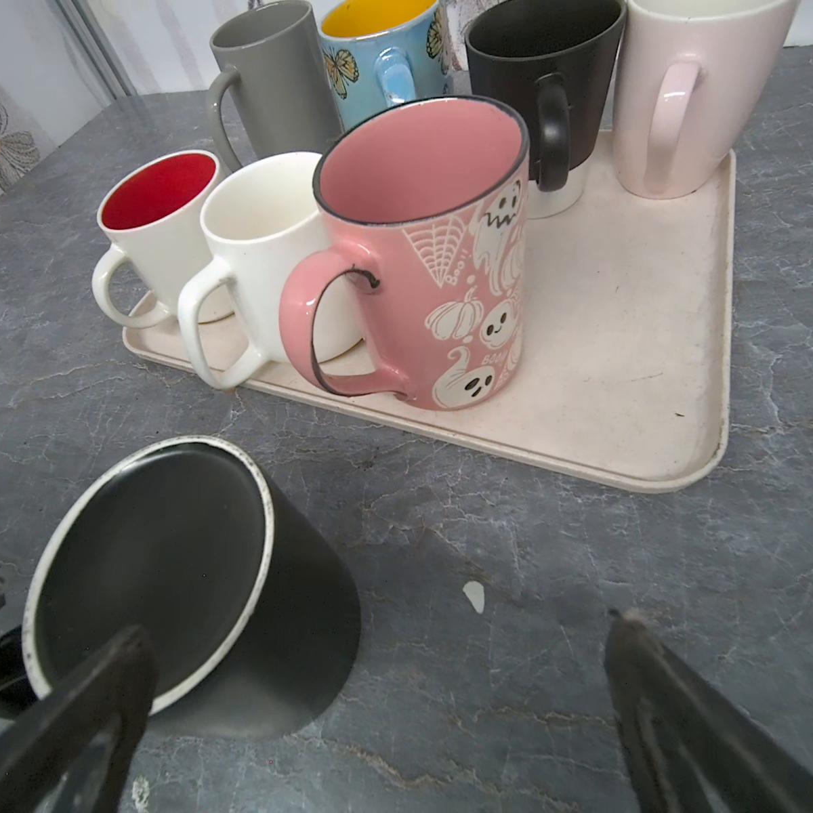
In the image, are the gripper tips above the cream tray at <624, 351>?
No.
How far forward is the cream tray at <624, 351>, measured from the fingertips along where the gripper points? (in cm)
16.8 cm.
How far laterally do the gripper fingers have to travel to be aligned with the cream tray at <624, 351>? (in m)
0.136 m right.
